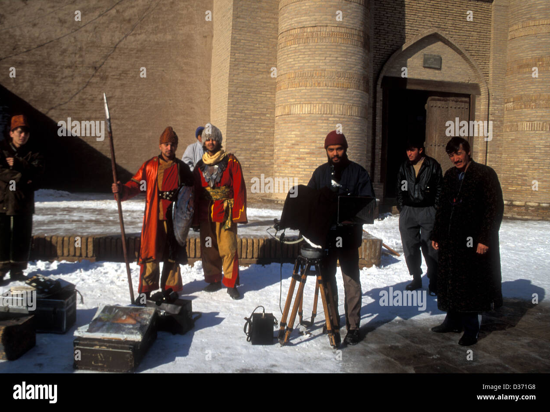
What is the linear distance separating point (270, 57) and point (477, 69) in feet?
20.2

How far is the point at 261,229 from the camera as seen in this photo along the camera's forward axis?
286 inches

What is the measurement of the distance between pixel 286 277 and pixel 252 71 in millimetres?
7785

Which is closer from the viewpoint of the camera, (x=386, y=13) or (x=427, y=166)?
(x=427, y=166)

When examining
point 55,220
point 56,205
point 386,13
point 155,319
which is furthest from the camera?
point 386,13

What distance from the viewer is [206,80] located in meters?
14.2

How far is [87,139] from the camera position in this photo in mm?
13983

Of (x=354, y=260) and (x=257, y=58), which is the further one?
(x=257, y=58)

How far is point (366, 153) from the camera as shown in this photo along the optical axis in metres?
11.9

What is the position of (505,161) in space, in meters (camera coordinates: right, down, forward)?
(6.90, -1.34, 13.53)

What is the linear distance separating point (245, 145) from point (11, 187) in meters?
7.63

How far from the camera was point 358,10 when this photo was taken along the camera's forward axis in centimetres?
1116

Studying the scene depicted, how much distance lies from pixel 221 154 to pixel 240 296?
1559 mm

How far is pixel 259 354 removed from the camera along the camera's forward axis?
3.44 m

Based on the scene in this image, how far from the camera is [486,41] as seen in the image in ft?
43.6

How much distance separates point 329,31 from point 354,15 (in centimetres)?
78

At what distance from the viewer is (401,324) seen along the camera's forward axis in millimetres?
4264

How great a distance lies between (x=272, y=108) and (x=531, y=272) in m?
7.84

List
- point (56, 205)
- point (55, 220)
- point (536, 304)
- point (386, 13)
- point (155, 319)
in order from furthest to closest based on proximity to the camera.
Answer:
point (386, 13) → point (56, 205) → point (55, 220) → point (536, 304) → point (155, 319)

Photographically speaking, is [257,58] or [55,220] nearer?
[55,220]

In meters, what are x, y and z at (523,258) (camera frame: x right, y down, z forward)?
(3.95, 0.83, 7.19)

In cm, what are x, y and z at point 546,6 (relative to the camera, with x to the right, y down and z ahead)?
(745, -548, 1239)

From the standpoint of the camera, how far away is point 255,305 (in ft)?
15.4
